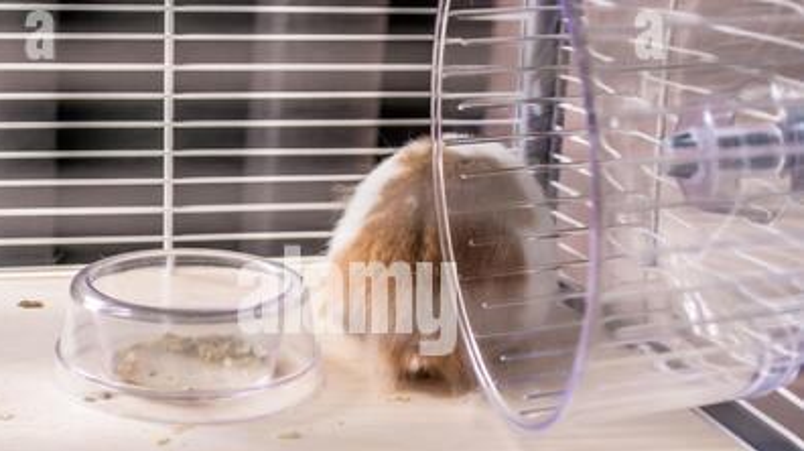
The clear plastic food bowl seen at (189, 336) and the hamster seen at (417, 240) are 0.080 meters apart.
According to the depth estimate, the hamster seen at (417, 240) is 0.632 meters from the camera.
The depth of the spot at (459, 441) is 0.593 meters.
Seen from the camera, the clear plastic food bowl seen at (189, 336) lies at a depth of 0.638 meters.
